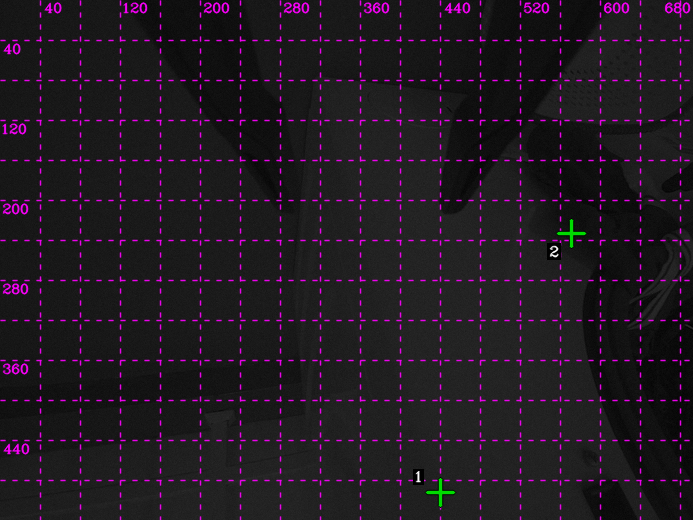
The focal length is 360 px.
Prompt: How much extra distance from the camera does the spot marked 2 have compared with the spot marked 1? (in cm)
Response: By about 15.9 centimetres.

